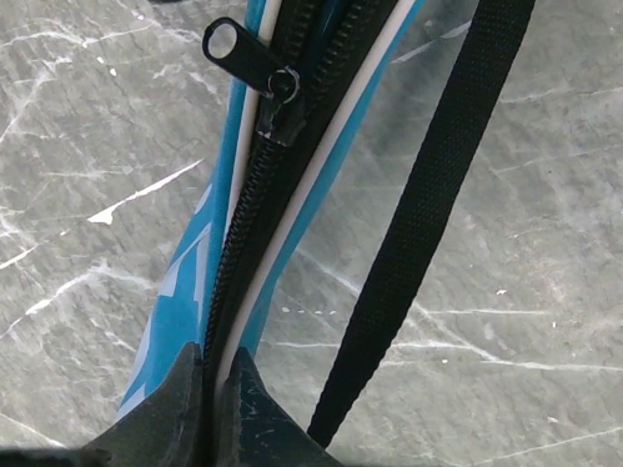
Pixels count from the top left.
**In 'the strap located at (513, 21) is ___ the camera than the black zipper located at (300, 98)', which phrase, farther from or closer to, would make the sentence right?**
farther from

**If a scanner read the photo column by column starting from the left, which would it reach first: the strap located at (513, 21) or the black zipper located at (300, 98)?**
the black zipper

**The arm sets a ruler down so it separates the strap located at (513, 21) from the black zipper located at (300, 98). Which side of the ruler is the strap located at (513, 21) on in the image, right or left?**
right

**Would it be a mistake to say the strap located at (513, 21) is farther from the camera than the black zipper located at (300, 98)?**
no

